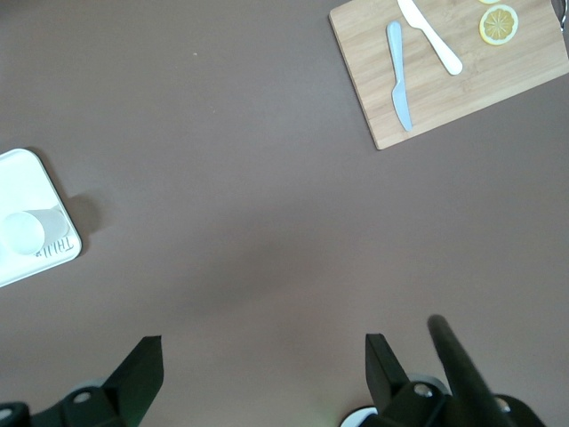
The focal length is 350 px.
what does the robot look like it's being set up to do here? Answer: It looks like a kitchen-style tidying or food prep task, though nothing is being gripped yet.
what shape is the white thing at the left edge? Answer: rectangular with rounded corners
What's the camera depth reading for the surface at (x=483, y=277)? No need to be exact. Tell me briefly. Answer: 64 cm from the camera.
What is the distance between the camera and the tray seen at (x=18, y=173)? No need to be exact. Tell me briefly. Answer: 62 cm from the camera.
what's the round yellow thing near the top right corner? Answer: It's a slice of lemon, or a fake one.
Say the depth of the surface at (x=454, y=84). No need to be exact. Tell me briefly. Answer: About 56 cm.
